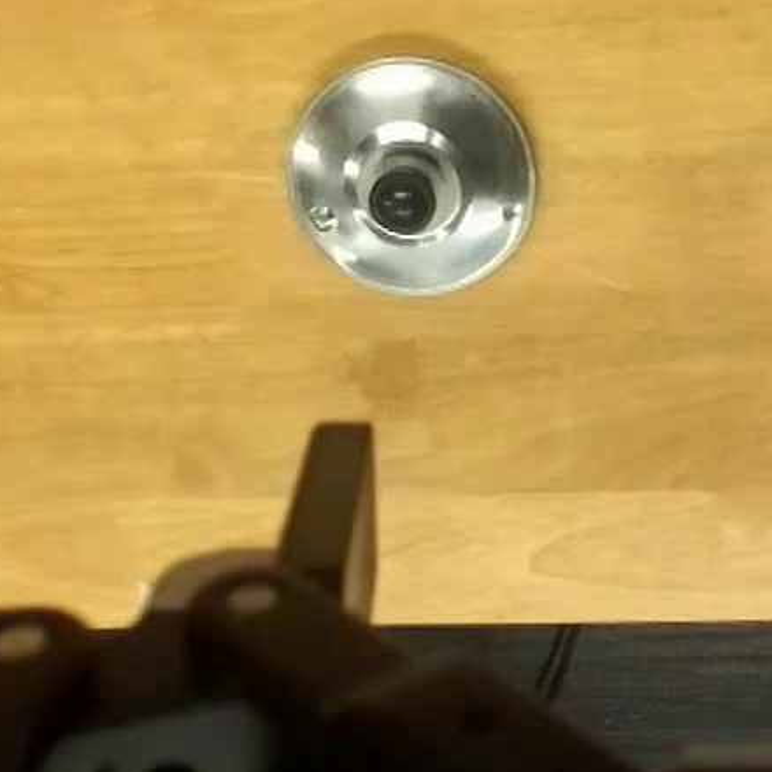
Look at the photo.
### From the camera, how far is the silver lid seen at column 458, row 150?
Maybe 18.9 inches.

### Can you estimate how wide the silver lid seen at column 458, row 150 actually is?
It measures about 3.8 inches.

